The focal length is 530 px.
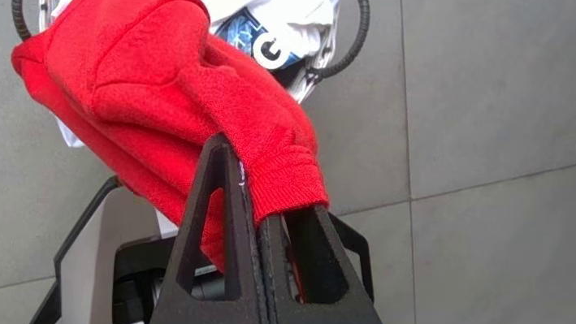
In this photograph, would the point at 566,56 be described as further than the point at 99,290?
Yes

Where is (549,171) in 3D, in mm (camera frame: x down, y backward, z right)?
(25, -1414, 627)

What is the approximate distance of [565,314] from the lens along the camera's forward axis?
1.574 meters

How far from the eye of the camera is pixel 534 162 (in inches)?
54.66

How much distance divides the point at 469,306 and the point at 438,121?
0.514 m

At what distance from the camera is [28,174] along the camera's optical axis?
988mm

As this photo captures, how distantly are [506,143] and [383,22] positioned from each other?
43.9 centimetres

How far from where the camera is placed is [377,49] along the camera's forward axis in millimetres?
1169

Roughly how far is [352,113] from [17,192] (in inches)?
28.43

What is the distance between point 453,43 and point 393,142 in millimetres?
248

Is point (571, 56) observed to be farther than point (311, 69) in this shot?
Yes

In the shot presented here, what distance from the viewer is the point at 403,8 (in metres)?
1.170

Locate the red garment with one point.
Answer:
(158, 86)

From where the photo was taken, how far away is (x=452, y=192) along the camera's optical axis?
133.4 cm

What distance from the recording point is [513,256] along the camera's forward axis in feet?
4.769

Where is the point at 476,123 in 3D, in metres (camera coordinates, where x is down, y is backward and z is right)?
(-0.089, -1.304, 0.423)

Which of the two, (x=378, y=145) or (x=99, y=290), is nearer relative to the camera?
(x=99, y=290)

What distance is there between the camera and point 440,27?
1.209 meters
